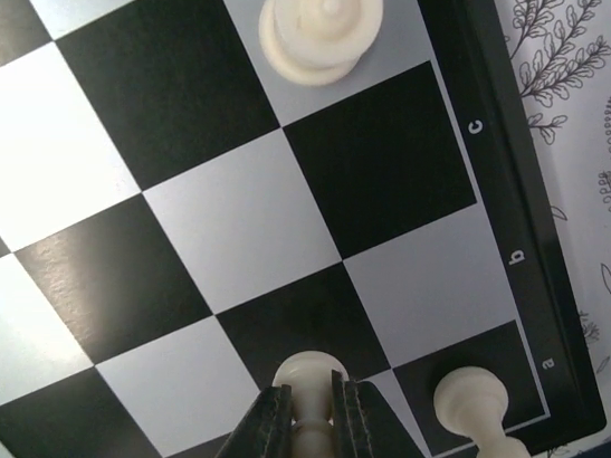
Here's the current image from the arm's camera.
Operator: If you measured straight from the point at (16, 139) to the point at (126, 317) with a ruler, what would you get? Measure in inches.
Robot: The segment joining the point at (16, 139) and the point at (126, 317) has a length of 1.7 in.
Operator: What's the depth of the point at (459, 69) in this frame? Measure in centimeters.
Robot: In camera coordinates, the point at (459, 69) has a depth of 9.4 cm.
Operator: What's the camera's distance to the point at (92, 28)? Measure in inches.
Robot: The point at (92, 28) is at a depth of 3.5 in.
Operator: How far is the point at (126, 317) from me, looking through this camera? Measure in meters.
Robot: The range from the camera to the point at (126, 317) is 0.109 m.
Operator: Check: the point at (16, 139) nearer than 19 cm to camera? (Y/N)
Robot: Y.
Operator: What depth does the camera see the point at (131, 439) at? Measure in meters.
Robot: Along the camera's viewing axis, the point at (131, 439) is 0.120 m out.
